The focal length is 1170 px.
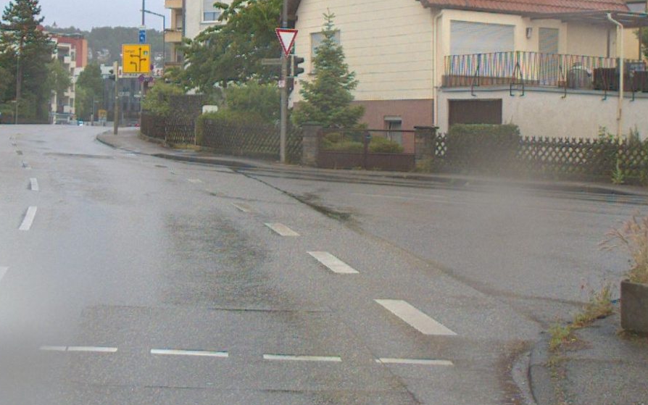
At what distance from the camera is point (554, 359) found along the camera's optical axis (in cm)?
721

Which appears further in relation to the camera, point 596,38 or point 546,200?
point 596,38

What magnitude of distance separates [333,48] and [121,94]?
2665 cm

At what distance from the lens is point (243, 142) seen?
33.8 m

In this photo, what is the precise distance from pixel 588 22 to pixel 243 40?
12.5 metres

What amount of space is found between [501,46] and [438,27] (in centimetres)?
223

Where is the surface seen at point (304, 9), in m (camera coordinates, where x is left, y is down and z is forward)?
(0.64, -6.10, 38.72)

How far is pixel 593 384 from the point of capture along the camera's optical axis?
671cm

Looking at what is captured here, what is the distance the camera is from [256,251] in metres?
12.5

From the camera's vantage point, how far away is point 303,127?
33.7 m

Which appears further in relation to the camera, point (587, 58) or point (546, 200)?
point (587, 58)

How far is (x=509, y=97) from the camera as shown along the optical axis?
1221 inches

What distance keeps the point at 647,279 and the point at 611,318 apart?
718 millimetres

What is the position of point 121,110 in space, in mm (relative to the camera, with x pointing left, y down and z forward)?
(10820, -4678, 61787)

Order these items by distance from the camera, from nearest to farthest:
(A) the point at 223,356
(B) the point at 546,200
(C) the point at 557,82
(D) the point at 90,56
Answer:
1. (A) the point at 223,356
2. (B) the point at 546,200
3. (C) the point at 557,82
4. (D) the point at 90,56

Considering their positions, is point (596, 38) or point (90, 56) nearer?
point (596, 38)

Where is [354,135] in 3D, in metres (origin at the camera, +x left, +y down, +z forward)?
(-0.84, -1.77, 32.50)

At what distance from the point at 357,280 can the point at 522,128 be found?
67.6 feet

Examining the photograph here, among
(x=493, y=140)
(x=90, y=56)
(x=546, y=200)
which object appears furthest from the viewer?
(x=90, y=56)

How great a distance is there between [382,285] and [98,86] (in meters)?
53.0

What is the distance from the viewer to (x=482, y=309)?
9.52m

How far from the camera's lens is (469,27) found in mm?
33684

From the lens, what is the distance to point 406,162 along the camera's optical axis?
3003 cm
